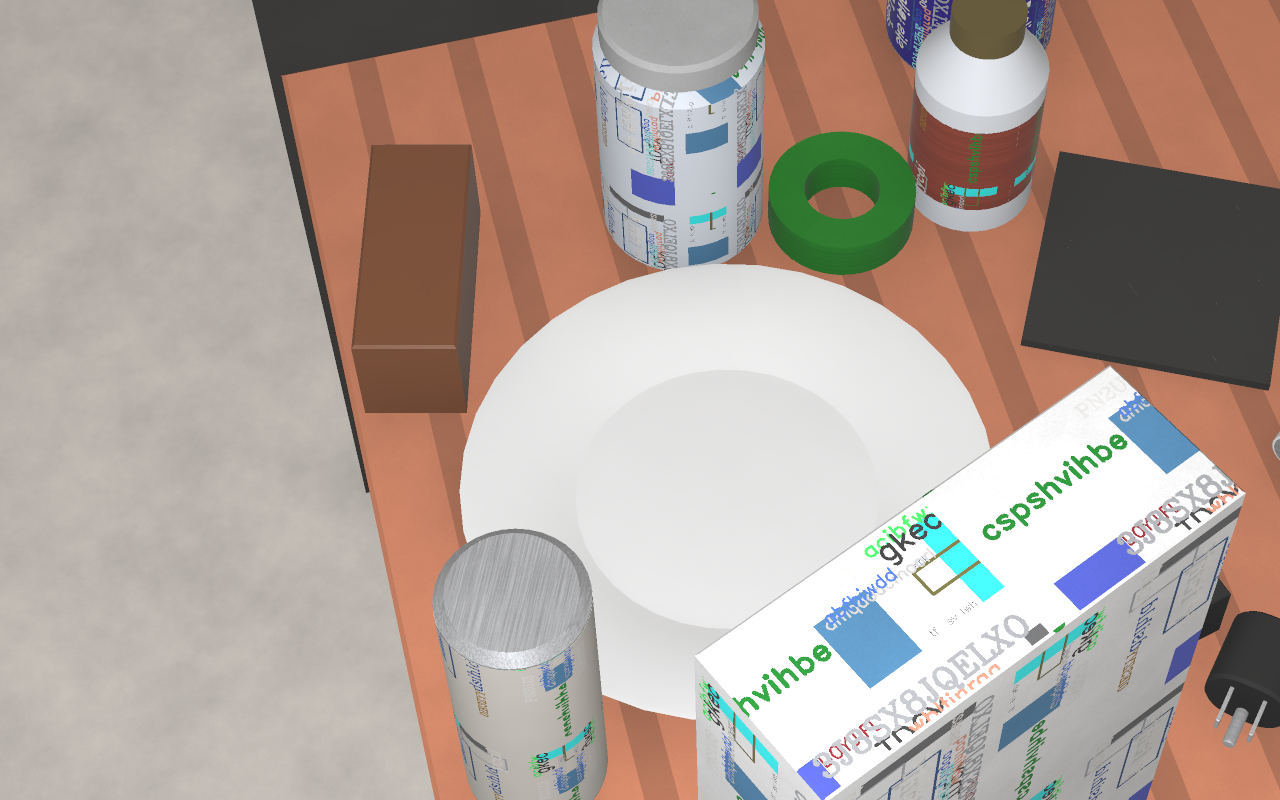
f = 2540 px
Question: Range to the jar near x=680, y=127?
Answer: Approximately 0.988 meters

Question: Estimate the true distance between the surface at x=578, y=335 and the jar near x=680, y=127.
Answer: Approximately 0.104 meters

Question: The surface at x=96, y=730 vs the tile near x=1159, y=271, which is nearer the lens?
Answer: The tile near x=1159, y=271

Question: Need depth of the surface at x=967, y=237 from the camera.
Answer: Approximately 1.080 meters

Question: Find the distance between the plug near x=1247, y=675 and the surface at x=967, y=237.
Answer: Approximately 0.241 meters

